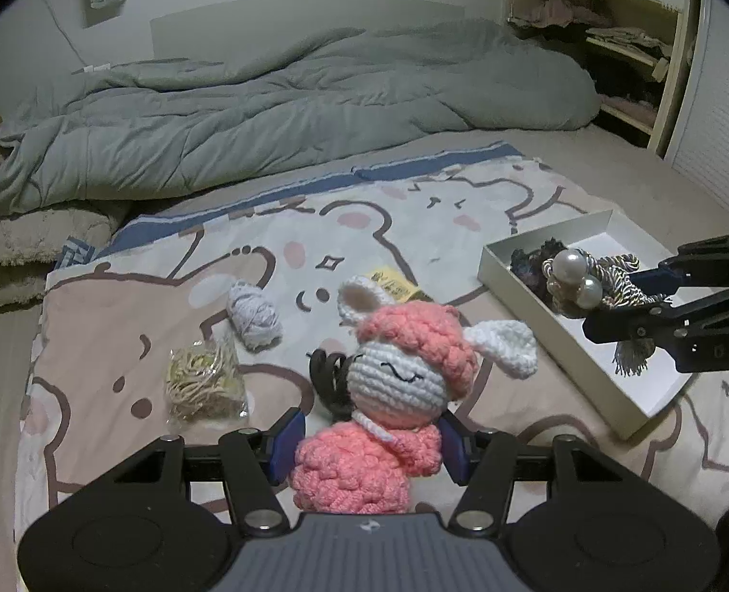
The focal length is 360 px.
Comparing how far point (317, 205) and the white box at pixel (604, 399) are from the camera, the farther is point (317, 205).
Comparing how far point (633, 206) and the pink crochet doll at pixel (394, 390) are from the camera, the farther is point (633, 206).
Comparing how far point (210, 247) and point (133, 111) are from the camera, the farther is point (133, 111).
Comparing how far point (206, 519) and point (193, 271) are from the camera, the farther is point (193, 271).
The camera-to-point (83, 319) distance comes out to 36.0 centimetres.
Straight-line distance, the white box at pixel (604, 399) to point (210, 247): 51.0 centimetres.
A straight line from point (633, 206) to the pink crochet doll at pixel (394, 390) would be 84.3 centimetres long.
